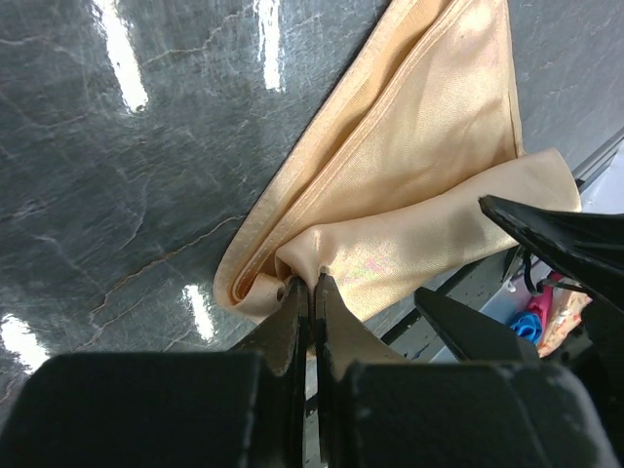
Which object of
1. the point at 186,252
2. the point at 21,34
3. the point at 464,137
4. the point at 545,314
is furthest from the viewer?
the point at 545,314

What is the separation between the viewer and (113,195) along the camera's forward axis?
91mm

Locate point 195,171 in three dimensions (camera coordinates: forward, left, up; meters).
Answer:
(0.103, 0.033, 0.017)

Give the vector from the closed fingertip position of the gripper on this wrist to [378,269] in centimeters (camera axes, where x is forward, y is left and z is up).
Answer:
(2.0, -2.9, 0.4)

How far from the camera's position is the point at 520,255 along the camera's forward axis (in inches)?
17.47

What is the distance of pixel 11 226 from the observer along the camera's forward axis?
7.9 cm

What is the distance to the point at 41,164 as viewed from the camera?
77 mm

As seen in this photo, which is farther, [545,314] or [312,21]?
[545,314]

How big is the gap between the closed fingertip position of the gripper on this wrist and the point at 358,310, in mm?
41

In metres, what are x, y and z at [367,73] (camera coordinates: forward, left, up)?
(0.129, -0.017, 0.055)

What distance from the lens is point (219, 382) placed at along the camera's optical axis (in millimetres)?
33

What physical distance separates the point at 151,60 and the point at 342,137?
0.235ft

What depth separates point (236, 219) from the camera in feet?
0.402

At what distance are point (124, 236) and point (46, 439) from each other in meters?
0.075

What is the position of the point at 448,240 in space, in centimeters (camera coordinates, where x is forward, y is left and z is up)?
(19.0, -6.5, -0.2)

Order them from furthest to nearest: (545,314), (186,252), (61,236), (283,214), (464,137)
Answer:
(545,314) → (464,137) → (283,214) → (186,252) → (61,236)

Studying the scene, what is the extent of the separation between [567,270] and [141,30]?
165 millimetres

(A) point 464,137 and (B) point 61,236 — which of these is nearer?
(B) point 61,236

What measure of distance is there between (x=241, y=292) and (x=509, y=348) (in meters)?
0.149

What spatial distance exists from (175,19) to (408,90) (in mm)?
96

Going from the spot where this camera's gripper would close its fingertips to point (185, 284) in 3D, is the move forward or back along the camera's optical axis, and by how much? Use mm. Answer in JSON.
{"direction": "back", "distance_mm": 28}

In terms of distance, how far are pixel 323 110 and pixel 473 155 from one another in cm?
12.4

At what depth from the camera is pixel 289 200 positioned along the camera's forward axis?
5.29 inches

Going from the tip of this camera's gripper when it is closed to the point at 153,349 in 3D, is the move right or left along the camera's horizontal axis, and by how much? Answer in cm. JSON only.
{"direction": "left", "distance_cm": 5.3}

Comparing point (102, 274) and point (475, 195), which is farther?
point (475, 195)

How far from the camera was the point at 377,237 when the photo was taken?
0.544 feet

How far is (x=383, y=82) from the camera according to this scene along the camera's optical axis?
0.138 metres
